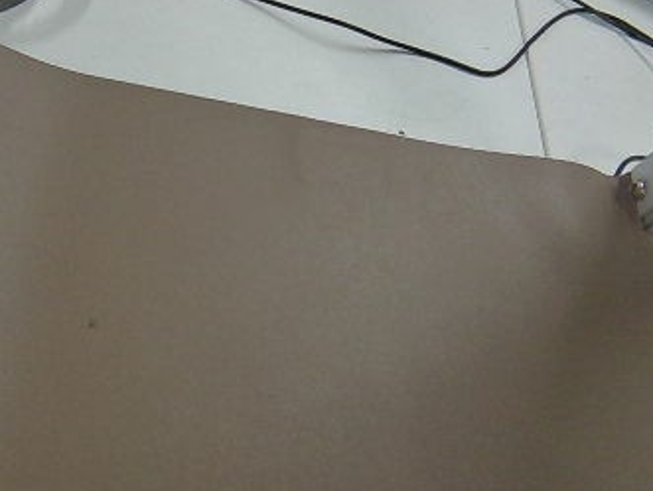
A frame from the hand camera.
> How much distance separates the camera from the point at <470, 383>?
37.8 cm
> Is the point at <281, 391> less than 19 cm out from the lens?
no
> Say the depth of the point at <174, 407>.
32.9 cm
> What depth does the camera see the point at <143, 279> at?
34.9 cm
